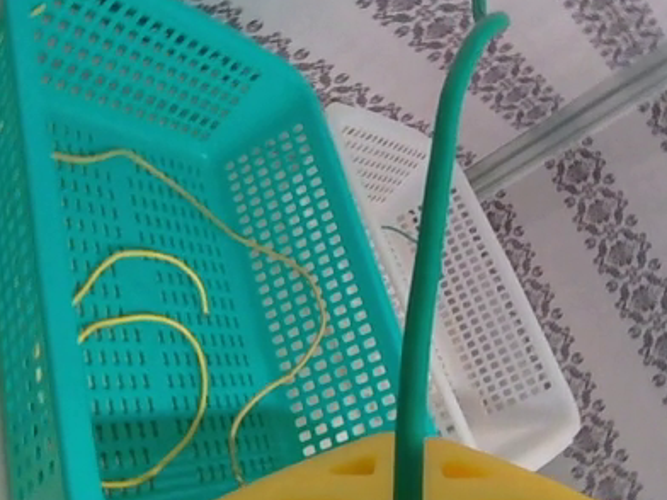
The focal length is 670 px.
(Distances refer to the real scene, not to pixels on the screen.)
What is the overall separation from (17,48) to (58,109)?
5.82 inches

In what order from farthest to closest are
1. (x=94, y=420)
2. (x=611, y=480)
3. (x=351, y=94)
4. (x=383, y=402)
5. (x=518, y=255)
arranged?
(x=518, y=255), (x=611, y=480), (x=351, y=94), (x=383, y=402), (x=94, y=420)

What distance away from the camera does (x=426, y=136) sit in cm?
70.6

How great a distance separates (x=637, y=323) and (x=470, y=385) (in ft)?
0.698

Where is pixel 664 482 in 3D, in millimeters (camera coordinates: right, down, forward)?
(361, 254, 702)

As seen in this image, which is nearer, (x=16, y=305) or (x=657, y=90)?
(x=16, y=305)

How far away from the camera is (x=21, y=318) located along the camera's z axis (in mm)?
334

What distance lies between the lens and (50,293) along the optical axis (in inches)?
11.11

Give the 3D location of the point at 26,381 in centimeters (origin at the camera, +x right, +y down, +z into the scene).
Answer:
(-13.9, 6.0, 32.3)

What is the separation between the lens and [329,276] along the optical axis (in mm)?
507

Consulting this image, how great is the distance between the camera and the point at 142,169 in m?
0.517

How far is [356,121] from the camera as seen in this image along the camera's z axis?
614 millimetres

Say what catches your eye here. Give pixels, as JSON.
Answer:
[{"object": "teal basket", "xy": [26, 323]}, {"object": "green cable", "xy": [433, 289]}]

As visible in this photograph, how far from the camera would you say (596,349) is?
0.770 metres

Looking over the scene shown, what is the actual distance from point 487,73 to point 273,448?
0.453 m

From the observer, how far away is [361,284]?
492 mm

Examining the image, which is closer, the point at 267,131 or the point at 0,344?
the point at 0,344

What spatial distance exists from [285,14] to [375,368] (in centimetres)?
30.0
